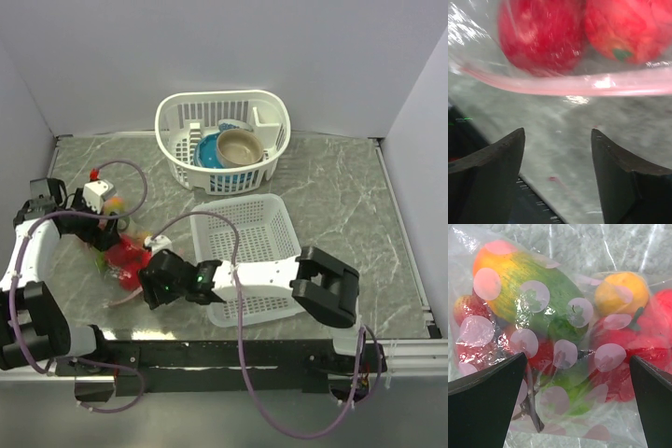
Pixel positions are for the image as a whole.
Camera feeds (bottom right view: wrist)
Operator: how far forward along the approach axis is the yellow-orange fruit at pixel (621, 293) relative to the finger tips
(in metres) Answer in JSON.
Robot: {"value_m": 0.068}
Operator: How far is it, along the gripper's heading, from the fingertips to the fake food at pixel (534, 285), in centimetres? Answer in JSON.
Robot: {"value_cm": 4.2}
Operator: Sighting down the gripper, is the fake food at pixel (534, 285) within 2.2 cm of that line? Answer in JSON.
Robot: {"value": false}
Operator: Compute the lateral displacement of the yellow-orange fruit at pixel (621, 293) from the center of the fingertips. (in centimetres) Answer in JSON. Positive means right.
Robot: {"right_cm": 4.3}
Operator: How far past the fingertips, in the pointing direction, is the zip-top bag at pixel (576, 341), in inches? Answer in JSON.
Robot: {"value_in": 0.5}
